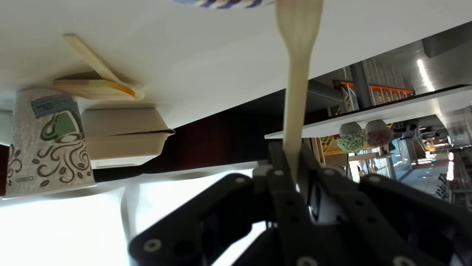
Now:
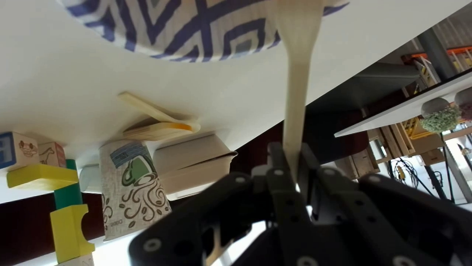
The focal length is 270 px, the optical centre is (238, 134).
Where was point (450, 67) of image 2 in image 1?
[367, 99]
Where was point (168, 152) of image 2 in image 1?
[100, 115]
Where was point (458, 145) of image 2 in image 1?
[357, 166]
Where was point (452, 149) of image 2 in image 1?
[352, 169]
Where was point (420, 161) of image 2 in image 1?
hidden
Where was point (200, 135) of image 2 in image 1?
[139, 105]
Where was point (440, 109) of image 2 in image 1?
[353, 132]
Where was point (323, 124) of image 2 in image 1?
[255, 124]
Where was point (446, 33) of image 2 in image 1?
[370, 70]
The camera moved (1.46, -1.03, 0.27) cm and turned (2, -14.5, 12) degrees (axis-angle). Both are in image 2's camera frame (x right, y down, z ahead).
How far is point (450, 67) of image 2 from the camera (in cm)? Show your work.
Same point in image 1: (367, 99)
Lens distortion: small
With the camera's turn undone = (367, 99) rotated by (-2, 14.5, -12) degrees = (451, 65)
Parallax in y = 65 - 67 = -2 px, too small to triangulate
Estimated depth ~ 103.8 cm
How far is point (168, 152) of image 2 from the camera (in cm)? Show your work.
Same point in image 1: (100, 115)
Lens distortion: small
With the camera's turn undone = (100, 115) rotated by (-2, 14.5, -12) degrees = (177, 145)
Parallax in x = 177 - 168 = 9 px, too small to triangulate
Estimated depth ~ 43.4 cm
